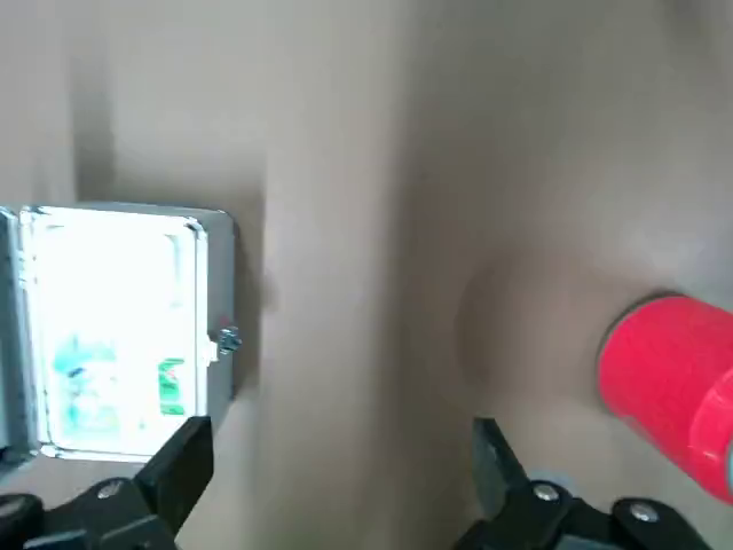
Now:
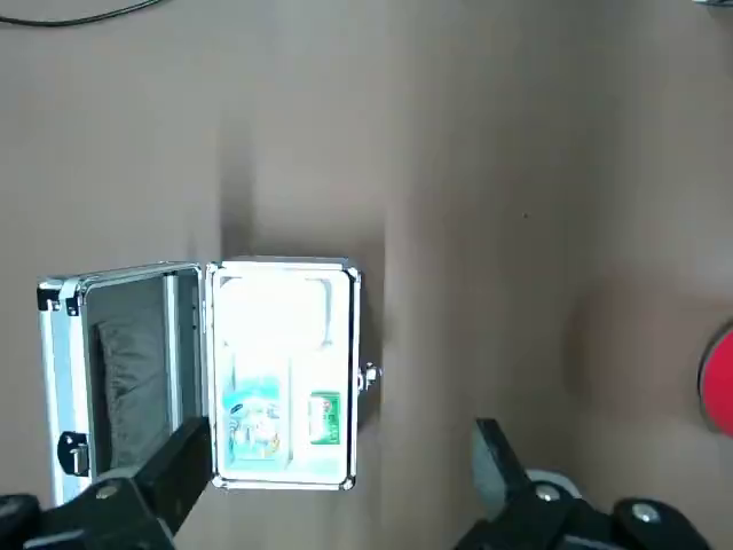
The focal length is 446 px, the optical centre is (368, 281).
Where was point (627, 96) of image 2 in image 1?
[548, 43]
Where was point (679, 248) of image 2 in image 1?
[590, 221]
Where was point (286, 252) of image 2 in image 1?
[152, 198]
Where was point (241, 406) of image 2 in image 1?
[82, 370]
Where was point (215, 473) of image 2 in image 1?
[49, 443]
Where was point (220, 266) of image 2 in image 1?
[41, 212]
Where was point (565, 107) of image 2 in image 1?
[477, 49]
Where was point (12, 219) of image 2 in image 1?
out of view
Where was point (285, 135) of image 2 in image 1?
[148, 59]
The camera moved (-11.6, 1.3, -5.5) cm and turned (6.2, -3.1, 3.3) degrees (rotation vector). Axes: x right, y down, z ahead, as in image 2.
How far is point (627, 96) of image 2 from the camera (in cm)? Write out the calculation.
Same point in image 1: (548, 43)
Lens distortion: small
Corrected for the turn = (548, 43) rotated by (-6.2, 3.1, -3.3) degrees = (554, 87)
Parallax in x = 554 - 627 = -73 px
Pixels from centre = 554 - 368 = 186 px
Depth = (focal length * move right - pixels from centre * move ahead) / parallax = (446 * (-11.6) - 186 * (-5.5)) / (-73) = (-5173.6 - (-1023)) / (-73) = -4150.6 / (-73) = 56.9 cm
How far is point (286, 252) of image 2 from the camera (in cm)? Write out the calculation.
Same point in image 1: (152, 198)
Lens distortion: small
Corrected for the turn = (152, 198) rotated by (-6.2, 3.1, -3.3) degrees = (181, 260)
Parallax in x = 181 - 286 = -105 px
Pixels from centre = 181 - 368 = -187 px
Depth = (focal length * move right - pixels from centre * move ahead) / parallax = (446 * (-11.6) - (-187) * (-5.5)) / (-105) = (-5173.6 - 1028.5) / (-105) = -6202.1 / (-105) = 59.1 cm
